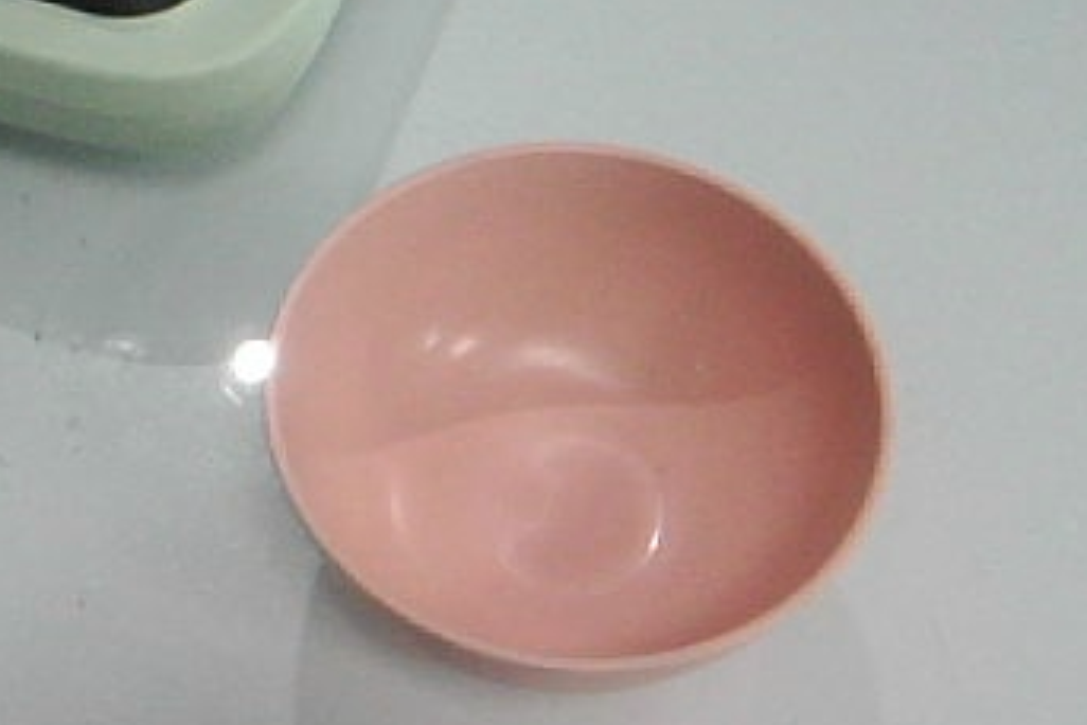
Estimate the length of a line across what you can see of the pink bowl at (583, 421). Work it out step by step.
Real size ≈ 13.2 cm
Opposite edges: (271, 410), (885, 410)
Size in pixels = 885 - 271 = 614 px
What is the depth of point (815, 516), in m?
0.340
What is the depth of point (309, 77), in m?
0.456
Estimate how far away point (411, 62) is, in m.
0.459
